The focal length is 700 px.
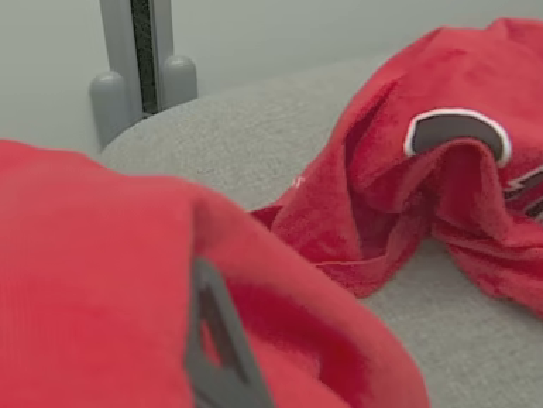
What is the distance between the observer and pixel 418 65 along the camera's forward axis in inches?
10.39

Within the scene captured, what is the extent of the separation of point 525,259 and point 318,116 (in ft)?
0.574

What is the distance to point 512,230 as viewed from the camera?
27.0 cm

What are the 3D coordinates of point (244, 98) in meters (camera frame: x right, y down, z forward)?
(-0.019, -0.069, 0.456)

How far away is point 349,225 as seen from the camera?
0.912 ft

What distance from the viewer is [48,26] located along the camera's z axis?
26.03 inches

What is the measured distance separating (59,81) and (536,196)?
545 mm

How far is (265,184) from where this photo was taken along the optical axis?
0.360 m

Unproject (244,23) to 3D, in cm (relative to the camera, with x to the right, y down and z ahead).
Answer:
(-3.1, -19.4, 75.4)

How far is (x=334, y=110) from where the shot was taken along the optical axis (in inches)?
16.49

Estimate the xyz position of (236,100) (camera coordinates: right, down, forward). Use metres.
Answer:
(-0.024, -0.067, 0.453)

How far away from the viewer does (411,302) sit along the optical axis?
0.285 meters

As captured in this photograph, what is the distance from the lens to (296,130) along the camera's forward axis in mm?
402

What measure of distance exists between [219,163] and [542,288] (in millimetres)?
183

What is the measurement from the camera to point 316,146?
15.08 inches
